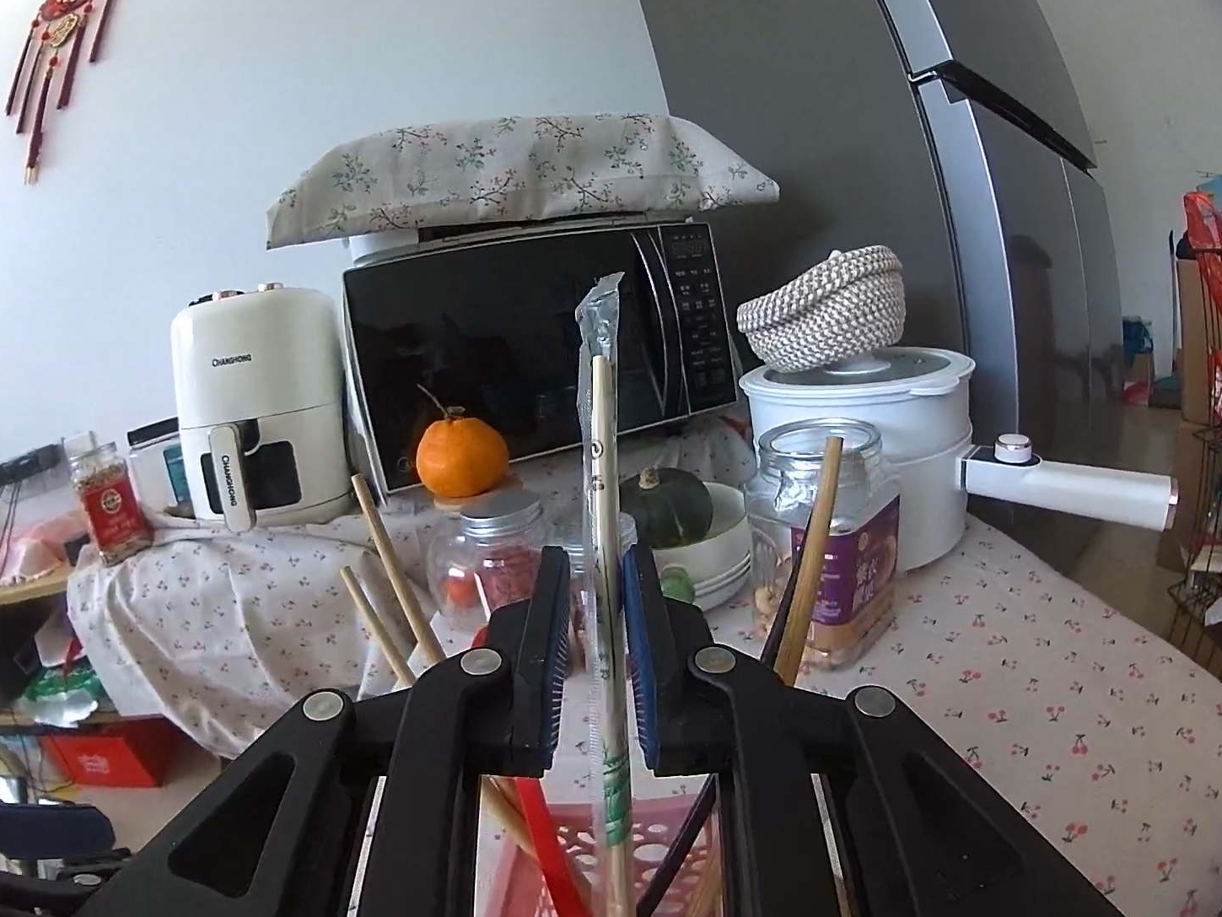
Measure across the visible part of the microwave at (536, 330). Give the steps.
Actual span ≈ 25.4 cm
Opposite edges: (513, 228), (564, 449)
Span in pixels = √((564 − 513)² + (449 − 228)²) = 227 px
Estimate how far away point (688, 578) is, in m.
0.36
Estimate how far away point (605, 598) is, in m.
0.11
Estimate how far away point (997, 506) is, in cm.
47.9
